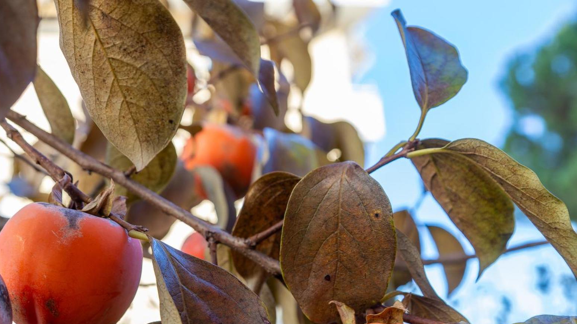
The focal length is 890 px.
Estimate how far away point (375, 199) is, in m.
0.469
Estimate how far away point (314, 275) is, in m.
0.475
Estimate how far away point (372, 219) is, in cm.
47.1
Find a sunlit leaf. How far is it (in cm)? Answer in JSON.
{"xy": [337, 241], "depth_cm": 47.6}
